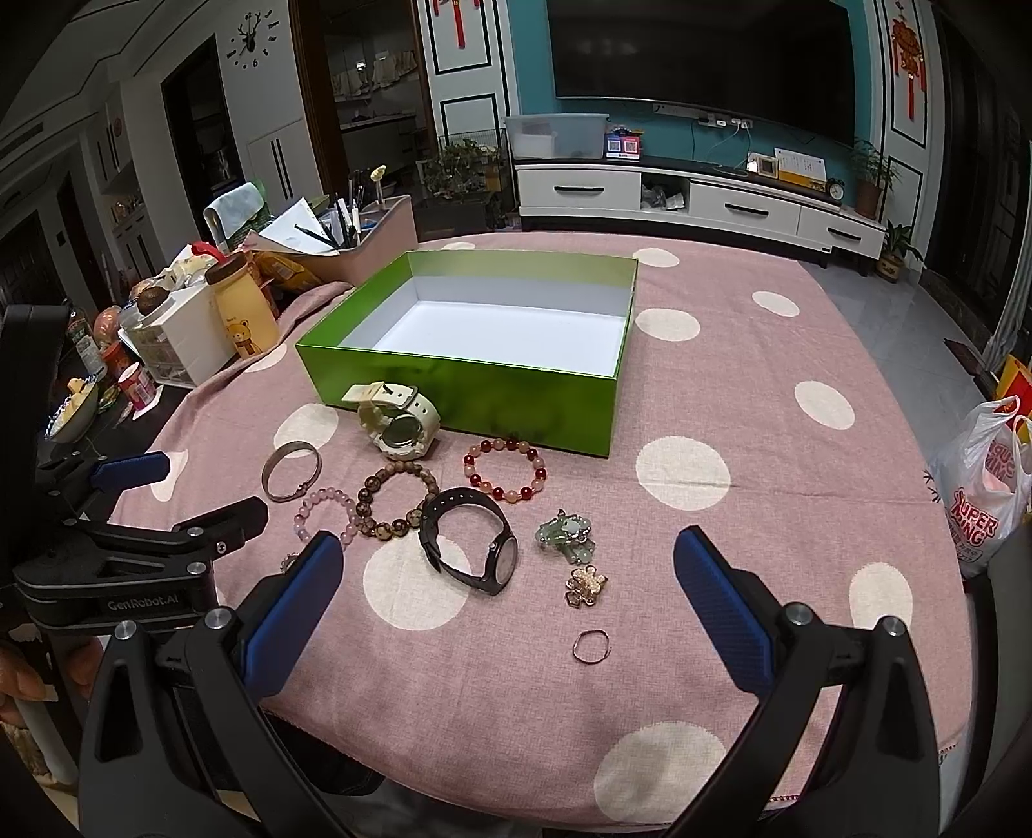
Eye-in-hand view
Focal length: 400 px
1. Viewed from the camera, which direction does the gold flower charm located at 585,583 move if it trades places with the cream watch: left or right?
Left.
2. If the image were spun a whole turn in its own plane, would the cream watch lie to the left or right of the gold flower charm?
Left.
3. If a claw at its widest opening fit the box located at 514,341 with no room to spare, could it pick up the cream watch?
Yes.
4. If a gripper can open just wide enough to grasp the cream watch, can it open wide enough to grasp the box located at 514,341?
No.
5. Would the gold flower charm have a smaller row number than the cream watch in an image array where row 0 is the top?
No.
